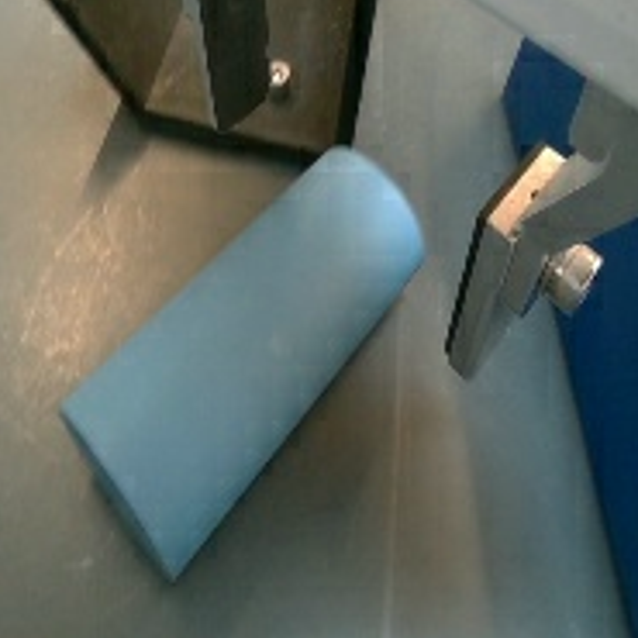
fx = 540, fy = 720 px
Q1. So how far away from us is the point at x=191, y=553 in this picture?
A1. Somewhere near 124 mm.

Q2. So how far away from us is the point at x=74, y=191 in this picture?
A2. Somewhere near 182 mm.

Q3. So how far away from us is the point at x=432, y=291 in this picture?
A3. Somewhere near 183 mm.

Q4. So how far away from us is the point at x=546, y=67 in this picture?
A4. Somewhere near 198 mm.

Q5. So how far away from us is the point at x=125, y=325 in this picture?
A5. Somewhere near 162 mm.

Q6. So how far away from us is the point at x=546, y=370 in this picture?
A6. Somewhere near 174 mm.

